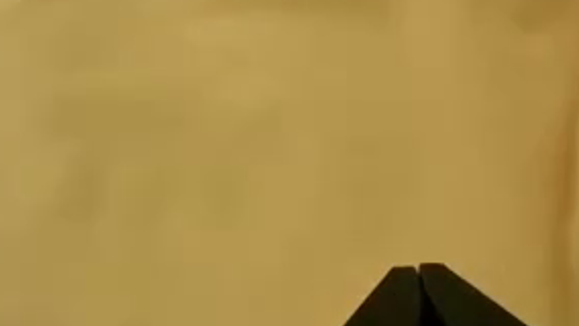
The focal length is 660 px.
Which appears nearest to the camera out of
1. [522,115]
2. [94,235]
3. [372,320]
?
[372,320]

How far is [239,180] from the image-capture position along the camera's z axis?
0.158 m

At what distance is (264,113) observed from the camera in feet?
0.542

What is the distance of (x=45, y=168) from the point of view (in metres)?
0.156

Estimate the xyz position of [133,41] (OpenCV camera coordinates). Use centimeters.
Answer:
(-3.8, -3.0, 16.9)

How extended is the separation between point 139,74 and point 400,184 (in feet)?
0.228

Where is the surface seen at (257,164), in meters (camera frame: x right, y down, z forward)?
(-0.007, 0.000, 0.160)

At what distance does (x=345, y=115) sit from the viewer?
0.167 m

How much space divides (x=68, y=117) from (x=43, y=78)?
0.039 feet

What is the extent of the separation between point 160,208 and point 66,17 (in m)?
0.056

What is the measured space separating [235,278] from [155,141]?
0.038 m

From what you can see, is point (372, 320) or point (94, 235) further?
point (94, 235)

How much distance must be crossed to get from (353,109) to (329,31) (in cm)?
2.3

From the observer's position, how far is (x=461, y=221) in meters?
0.159

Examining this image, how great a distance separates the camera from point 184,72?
168mm

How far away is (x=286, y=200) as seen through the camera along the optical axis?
15.8cm

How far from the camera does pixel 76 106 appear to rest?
16.2 centimetres

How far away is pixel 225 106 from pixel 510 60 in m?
0.078

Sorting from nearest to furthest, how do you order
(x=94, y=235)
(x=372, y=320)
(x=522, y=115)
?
(x=372, y=320)
(x=94, y=235)
(x=522, y=115)

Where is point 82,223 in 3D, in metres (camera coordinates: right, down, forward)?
(-0.046, 0.013, 0.152)

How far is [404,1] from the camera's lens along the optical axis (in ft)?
0.594

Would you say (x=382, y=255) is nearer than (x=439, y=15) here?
Yes

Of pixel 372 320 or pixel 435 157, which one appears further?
pixel 435 157
